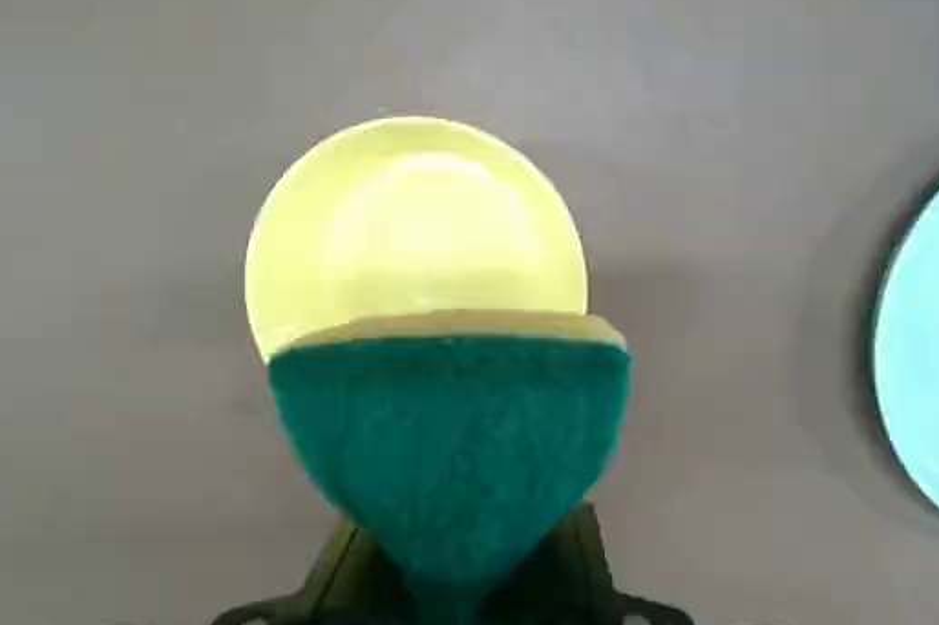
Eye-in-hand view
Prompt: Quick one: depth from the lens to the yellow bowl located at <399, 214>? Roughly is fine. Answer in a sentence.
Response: The yellow bowl located at <399, 214> has a depth from the camera of 28 centimeters.

